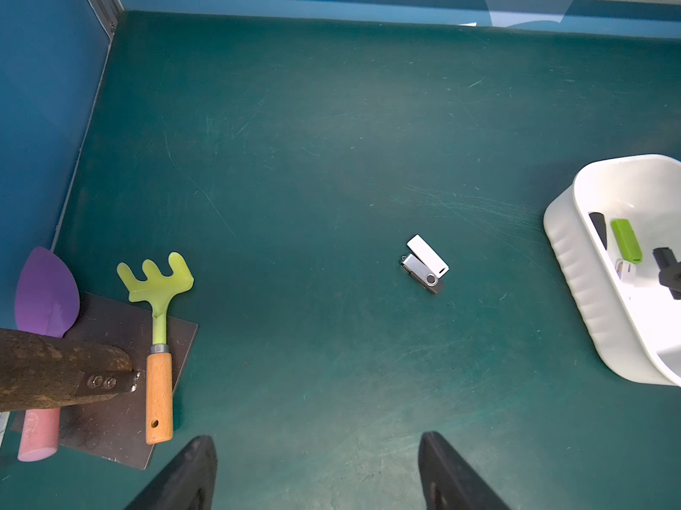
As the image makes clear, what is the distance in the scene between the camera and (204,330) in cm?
30.5

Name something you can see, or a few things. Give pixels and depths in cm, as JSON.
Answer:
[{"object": "silver swivel drive", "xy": [419, 271], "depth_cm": 34.4}]

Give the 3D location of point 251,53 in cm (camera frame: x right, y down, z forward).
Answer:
(-13.8, -28.8, 43.7)

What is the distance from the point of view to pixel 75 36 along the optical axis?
365mm

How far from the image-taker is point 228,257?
0.33m

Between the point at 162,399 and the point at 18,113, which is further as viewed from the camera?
the point at 18,113

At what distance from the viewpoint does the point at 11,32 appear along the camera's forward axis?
0.944 ft

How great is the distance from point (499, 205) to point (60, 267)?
53.4 centimetres

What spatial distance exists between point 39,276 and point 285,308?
0.28m

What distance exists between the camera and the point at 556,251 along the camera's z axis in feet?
1.23

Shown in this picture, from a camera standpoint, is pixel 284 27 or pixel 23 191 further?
pixel 284 27

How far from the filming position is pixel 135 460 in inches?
10.20

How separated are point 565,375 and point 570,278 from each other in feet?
0.35

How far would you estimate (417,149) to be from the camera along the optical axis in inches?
16.15

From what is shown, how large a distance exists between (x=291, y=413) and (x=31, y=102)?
43.6cm

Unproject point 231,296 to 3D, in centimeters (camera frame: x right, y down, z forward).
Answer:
(-12.6, 4.6, 31.9)

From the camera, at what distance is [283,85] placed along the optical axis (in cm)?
42.3

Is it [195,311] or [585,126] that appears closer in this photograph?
[195,311]
